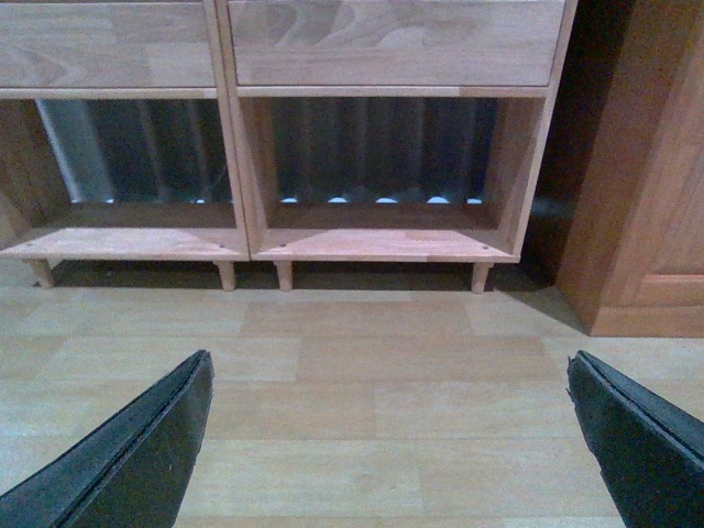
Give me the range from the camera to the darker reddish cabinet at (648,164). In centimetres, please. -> 73 cm.
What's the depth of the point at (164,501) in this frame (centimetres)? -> 8 cm.
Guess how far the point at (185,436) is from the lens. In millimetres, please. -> 87 mm.
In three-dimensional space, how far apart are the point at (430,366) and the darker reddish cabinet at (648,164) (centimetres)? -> 51 cm.
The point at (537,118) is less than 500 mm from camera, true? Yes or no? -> No.
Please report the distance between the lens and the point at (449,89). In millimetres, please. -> 782 mm.
